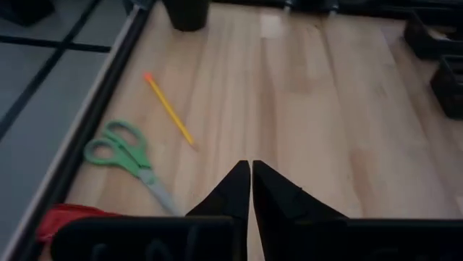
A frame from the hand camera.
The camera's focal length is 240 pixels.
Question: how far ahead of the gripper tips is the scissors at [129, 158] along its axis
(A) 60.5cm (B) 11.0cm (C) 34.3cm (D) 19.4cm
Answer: (D)

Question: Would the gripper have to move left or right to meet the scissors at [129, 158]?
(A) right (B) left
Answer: (B)

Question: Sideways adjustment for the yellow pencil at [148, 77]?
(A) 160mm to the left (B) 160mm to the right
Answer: (A)

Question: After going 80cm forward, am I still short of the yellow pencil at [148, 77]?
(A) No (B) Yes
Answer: (A)

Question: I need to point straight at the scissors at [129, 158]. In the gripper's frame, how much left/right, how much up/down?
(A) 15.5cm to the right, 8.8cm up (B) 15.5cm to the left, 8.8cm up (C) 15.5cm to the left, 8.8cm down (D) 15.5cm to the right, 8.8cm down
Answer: (C)

